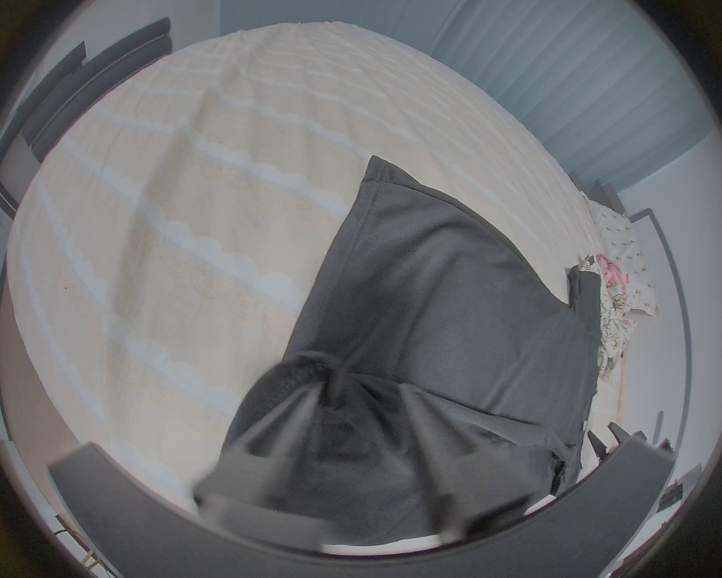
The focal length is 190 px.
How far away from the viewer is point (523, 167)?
0.321m

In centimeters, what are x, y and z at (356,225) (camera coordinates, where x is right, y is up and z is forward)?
(-0.3, 4.6, 14.0)

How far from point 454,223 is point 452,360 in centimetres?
11.7

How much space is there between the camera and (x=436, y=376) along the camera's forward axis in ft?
0.424

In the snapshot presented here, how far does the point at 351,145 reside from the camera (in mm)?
165

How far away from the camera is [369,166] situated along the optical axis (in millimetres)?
157

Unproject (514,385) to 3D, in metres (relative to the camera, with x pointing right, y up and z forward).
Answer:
(0.148, -0.092, 0.145)

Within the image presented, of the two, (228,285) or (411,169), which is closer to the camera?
(228,285)

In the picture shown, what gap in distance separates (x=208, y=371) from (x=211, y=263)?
0.220 feet

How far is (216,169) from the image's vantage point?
12.0 centimetres

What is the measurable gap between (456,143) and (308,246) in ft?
0.926

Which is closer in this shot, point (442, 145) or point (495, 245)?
point (495, 245)

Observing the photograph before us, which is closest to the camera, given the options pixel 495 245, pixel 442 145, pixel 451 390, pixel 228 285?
pixel 228 285

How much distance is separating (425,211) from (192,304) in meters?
0.185

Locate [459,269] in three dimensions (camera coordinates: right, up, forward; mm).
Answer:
(84, 17, 154)

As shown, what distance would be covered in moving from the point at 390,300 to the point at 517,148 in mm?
601

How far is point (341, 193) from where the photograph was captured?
14.7cm

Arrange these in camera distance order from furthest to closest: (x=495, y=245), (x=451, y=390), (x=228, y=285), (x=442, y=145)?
(x=442, y=145) → (x=495, y=245) → (x=451, y=390) → (x=228, y=285)

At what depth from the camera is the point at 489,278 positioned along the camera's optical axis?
0.536ft

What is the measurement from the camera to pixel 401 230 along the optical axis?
0.147 m

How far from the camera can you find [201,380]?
0.090 m

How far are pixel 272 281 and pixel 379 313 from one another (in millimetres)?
71

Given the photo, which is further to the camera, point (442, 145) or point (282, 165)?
point (442, 145)
